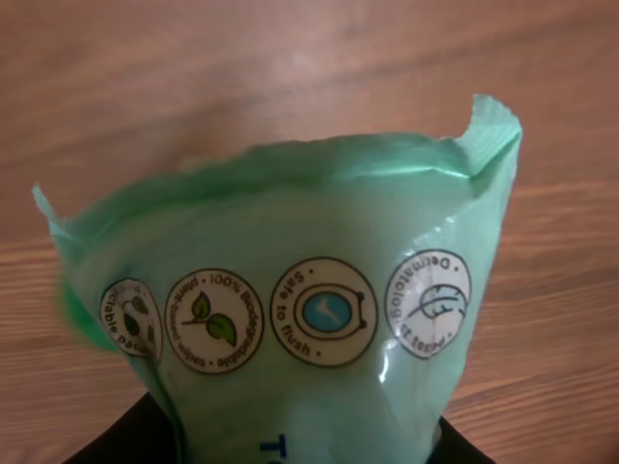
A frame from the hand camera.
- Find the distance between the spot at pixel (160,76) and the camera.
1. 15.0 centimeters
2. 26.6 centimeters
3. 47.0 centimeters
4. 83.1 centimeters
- 2
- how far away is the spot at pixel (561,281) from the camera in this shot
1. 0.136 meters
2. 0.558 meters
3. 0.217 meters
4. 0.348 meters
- 4
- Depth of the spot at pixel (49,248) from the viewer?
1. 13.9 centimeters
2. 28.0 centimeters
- 2
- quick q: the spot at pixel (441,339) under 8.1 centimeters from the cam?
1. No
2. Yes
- 2
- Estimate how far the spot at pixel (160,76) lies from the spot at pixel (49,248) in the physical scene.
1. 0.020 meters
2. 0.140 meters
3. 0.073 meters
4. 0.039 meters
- 2
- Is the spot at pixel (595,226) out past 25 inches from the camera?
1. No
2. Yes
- 1
